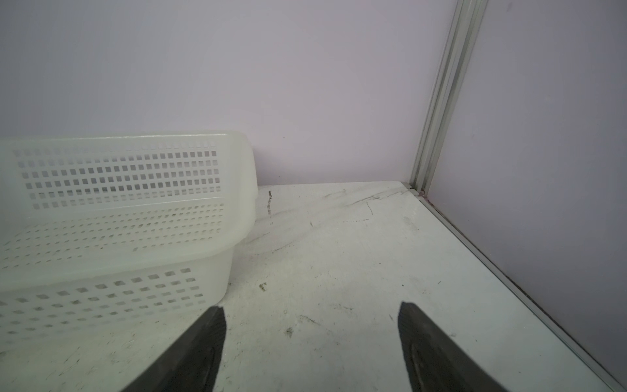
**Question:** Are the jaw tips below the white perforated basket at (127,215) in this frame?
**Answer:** Yes.

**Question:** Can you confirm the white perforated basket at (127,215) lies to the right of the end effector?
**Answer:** No.

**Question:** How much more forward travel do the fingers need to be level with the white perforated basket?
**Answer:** 22 cm.

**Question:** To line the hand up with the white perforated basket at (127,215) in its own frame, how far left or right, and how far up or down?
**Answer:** Left 27 cm, down 9 cm.

